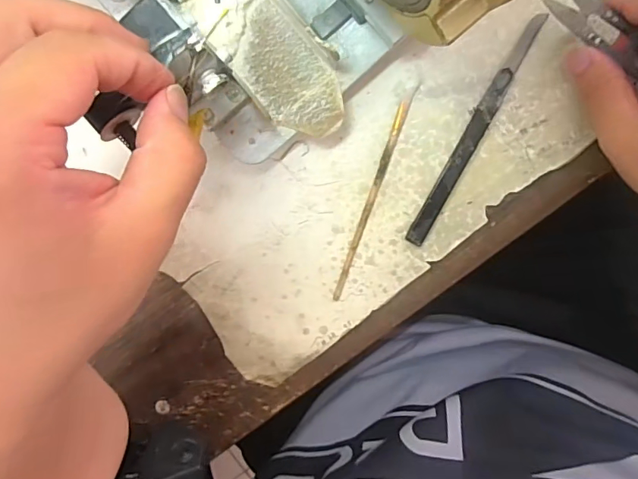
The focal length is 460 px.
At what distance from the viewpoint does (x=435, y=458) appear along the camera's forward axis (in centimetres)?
28.7

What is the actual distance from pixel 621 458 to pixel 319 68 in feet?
0.907

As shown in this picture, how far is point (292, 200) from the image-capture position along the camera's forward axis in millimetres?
313

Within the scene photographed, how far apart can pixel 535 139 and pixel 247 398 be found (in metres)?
0.264

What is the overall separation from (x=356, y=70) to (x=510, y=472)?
24.7 centimetres

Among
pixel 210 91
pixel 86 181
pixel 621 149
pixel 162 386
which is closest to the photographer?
pixel 86 181

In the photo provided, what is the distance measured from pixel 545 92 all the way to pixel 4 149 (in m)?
0.304

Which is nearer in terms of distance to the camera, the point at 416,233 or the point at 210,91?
the point at 210,91

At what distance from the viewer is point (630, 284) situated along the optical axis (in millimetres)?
354

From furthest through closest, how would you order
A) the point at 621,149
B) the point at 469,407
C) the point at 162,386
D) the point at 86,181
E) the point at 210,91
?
the point at 162,386, the point at 469,407, the point at 621,149, the point at 210,91, the point at 86,181

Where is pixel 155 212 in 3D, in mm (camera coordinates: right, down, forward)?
(-55, -10, 151)

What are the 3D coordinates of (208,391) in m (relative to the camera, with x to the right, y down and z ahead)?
(-0.079, 0.104, 0.340)

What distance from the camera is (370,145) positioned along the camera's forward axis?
12.08 inches

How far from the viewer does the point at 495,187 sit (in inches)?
12.17

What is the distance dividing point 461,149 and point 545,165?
0.183 feet

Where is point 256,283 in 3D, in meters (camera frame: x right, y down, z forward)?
(-0.044, 0.028, 0.324)

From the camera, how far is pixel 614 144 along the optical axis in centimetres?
26.7

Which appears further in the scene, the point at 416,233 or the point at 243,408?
the point at 243,408

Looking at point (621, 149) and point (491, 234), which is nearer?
point (621, 149)

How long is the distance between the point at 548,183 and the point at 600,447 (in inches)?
6.02

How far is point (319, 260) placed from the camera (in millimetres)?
320

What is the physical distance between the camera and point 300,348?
33.0cm

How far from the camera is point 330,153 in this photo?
0.308 meters
